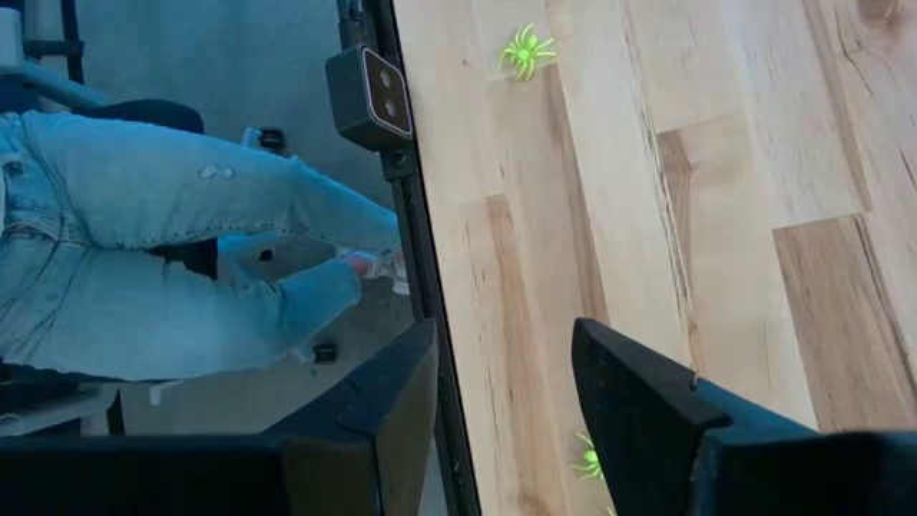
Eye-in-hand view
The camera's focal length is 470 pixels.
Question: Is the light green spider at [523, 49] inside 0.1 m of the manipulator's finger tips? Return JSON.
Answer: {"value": false}

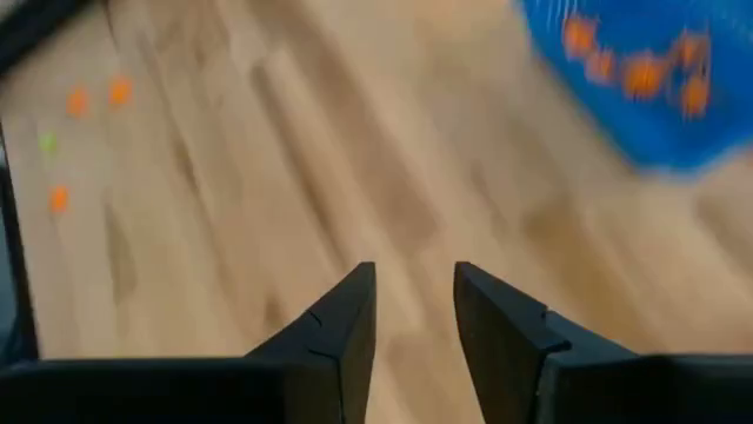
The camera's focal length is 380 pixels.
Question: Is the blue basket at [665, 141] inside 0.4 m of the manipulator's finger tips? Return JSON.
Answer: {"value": true}

